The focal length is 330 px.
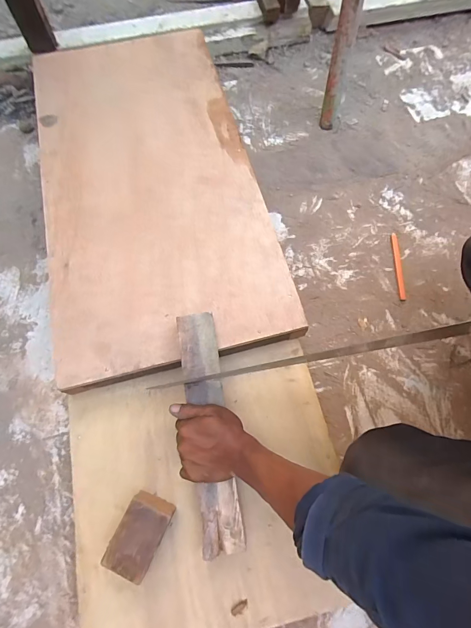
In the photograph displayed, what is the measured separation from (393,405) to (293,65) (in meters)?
0.938

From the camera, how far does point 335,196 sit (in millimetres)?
763

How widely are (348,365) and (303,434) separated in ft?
0.554

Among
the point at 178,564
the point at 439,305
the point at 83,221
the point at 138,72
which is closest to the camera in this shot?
the point at 178,564

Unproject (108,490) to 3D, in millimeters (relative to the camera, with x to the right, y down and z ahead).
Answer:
(-192, 267, 498)

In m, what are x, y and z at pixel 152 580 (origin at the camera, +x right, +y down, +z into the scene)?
(-0.115, 0.368, 0.455)

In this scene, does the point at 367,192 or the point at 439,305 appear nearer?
the point at 439,305

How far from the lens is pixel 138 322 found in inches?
21.12

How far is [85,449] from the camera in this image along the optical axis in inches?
20.39

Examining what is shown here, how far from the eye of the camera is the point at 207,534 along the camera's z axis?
444mm

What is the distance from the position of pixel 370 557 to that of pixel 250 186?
0.582 meters

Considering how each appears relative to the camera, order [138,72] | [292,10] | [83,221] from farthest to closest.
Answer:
[292,10], [138,72], [83,221]

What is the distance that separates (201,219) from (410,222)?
0.469m

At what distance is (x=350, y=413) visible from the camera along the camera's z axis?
59.1cm

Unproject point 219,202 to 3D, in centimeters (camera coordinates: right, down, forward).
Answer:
(-3.1, -21.2, 62.7)

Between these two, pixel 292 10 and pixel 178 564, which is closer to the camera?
pixel 178 564

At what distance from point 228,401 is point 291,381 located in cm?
11.1

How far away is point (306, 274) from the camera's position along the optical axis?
2.261ft

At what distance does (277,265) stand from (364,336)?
0.755ft

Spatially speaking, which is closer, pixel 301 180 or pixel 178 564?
pixel 178 564

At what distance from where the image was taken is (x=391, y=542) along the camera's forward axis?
0.749ft

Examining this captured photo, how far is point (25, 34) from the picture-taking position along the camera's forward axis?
0.846 m

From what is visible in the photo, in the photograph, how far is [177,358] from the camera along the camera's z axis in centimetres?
51.5
